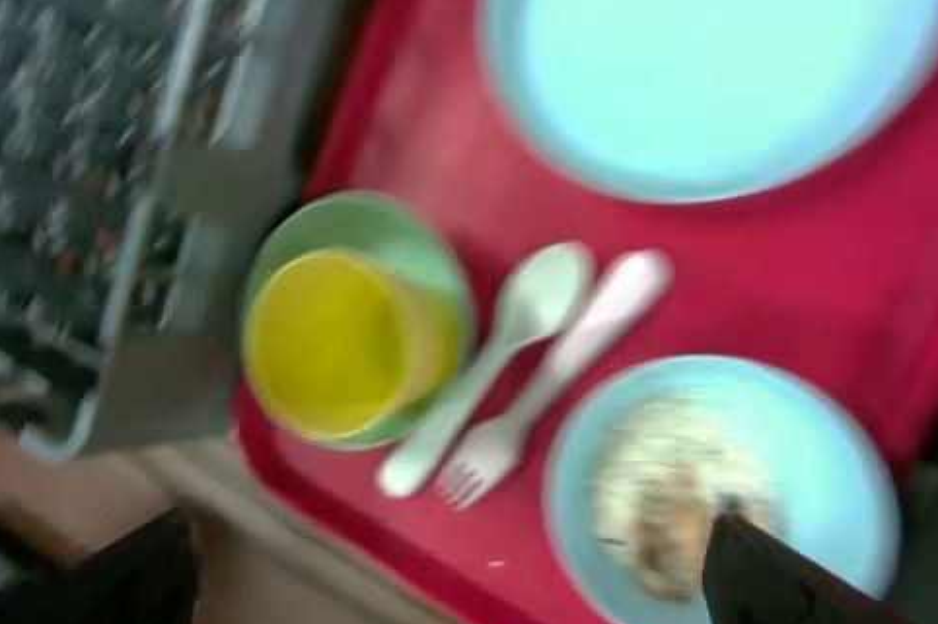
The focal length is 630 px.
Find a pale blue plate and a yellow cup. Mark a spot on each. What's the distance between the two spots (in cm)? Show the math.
Pale blue plate: at (721, 61), depth ≈ 27.9 cm
Yellow cup: at (331, 343), depth ≈ 28.3 cm
Gap across the image ≈ 21.4 cm
Depth gap = 28.3 - 27.9 = 0.4 cm
Total distance = sqrt(gap across the image^2 + depth gap^2) = sqrt(21.4^2 + 0.4^2) = 21.4 cm
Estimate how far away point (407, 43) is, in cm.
33.7
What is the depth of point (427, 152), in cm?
33.3
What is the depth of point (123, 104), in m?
0.389
